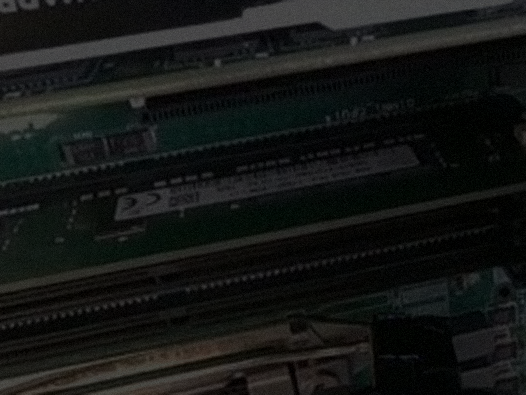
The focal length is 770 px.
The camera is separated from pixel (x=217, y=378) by 17.0 centimetres.
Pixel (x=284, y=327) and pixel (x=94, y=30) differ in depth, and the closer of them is pixel (x=94, y=30).
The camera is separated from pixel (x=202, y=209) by 13.3 centimetres.
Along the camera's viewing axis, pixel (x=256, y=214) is 12.9 centimetres out.
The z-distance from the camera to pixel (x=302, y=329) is 16.9 centimetres.
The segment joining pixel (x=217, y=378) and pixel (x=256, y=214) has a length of 5.5 centimetres.
